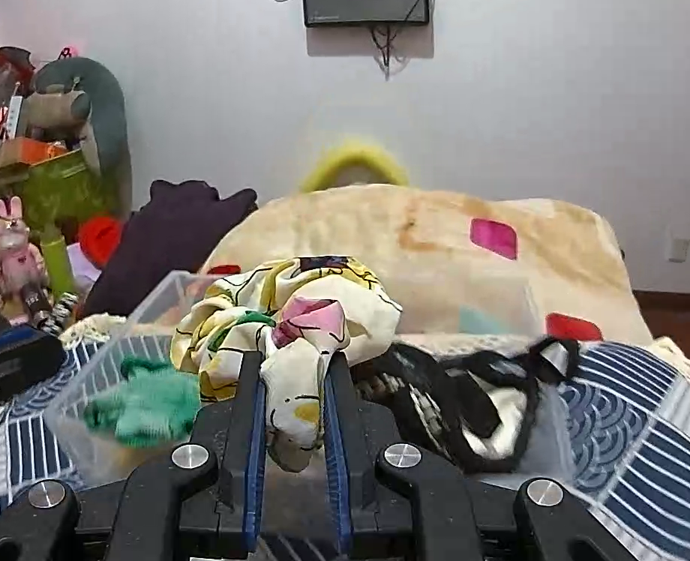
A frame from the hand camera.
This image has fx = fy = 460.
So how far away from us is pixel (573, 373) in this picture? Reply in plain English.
Close to 0.6 feet.
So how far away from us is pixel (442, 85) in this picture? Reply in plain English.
Close to 4.6 feet.
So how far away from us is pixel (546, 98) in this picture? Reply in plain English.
Close to 4.5 feet.
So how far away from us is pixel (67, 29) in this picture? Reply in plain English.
Close to 4.8 feet.
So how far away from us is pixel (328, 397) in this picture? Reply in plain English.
Close to 0.3 feet.
